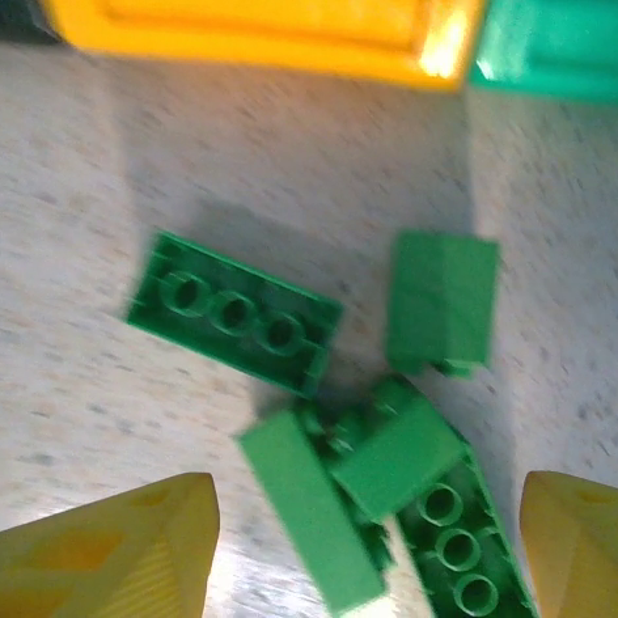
How long is a straight line from the fingertips to the green bricks at [231, 313]? 9.0 centimeters
